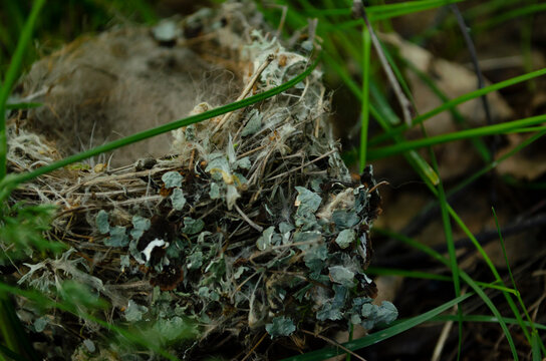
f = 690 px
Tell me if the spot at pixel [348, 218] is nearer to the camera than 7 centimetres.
no
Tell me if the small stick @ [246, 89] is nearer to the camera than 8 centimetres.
no
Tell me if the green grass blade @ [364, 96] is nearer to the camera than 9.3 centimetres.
no
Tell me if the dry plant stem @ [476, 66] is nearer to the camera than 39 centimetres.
yes
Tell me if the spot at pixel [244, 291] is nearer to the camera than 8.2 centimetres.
no
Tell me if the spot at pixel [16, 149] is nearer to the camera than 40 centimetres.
yes
